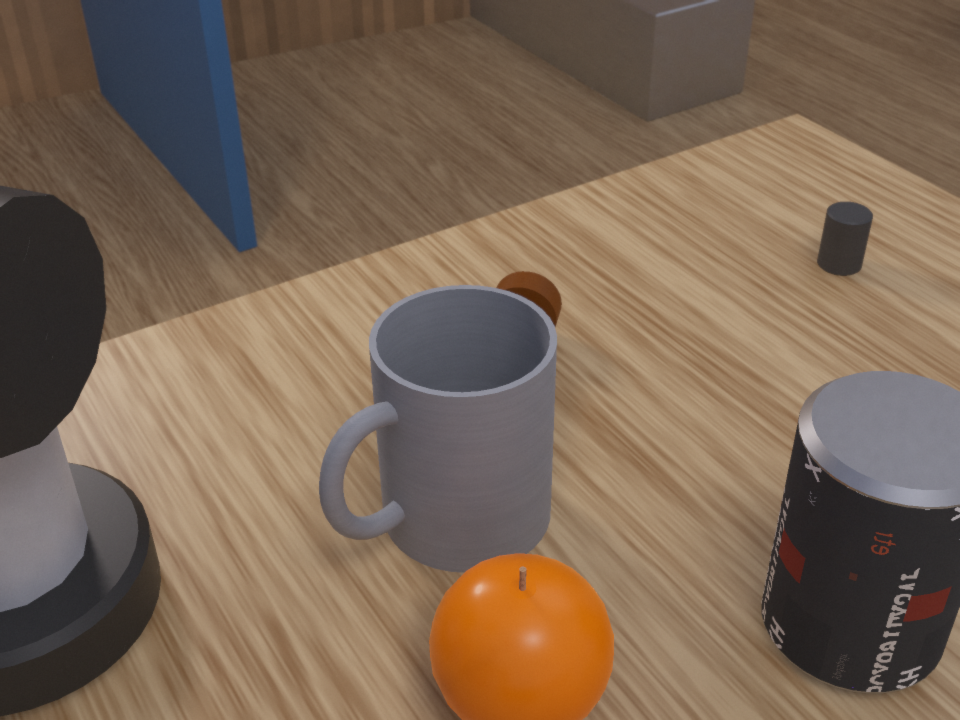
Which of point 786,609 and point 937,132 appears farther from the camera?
point 937,132

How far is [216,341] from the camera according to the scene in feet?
2.152

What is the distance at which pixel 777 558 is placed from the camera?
46.4cm

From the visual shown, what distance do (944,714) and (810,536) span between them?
97 millimetres

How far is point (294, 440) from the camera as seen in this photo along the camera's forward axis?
1.932ft

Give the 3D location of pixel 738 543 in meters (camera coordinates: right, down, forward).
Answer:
(0.117, 0.083, 0.530)

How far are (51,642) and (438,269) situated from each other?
13.37 inches

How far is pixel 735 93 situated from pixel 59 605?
2365mm

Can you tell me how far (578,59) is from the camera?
2.641 metres

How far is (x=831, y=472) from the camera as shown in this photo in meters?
0.412

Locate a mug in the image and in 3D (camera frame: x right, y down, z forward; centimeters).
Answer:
(455, 444), at (-1.0, 3.4, 47.2)

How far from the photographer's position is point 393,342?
20.18 inches

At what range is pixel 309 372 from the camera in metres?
0.633

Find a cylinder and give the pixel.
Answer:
[844,238]

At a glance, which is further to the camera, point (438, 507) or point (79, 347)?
point (438, 507)

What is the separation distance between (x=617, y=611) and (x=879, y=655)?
10.8cm

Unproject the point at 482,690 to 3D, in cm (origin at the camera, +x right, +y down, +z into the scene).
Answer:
(0.1, 11.7, 41.5)

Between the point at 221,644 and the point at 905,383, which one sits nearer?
the point at 905,383

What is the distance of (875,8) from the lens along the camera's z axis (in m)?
3.006
